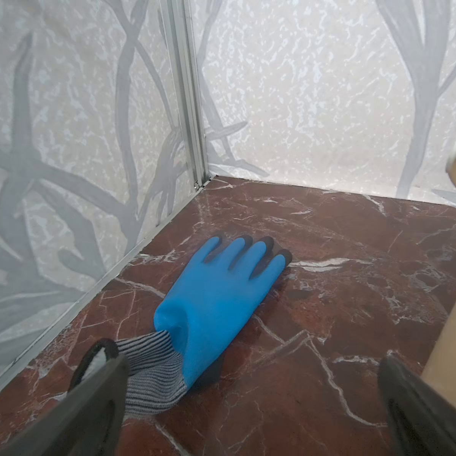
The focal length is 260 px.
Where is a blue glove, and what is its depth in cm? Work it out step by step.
Location: (220, 288)
Edges: (179, 277), (244, 323)
Size in the image = √((244 − 179)² + (323 − 277)²) = 80 px
Physical size ≈ 7.6 cm
Depth = focal length × physical size / size in the image = 260 × 7.6 / 80 = 24.7 cm
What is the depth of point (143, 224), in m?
0.432
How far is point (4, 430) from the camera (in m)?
0.180
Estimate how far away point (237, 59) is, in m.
0.425
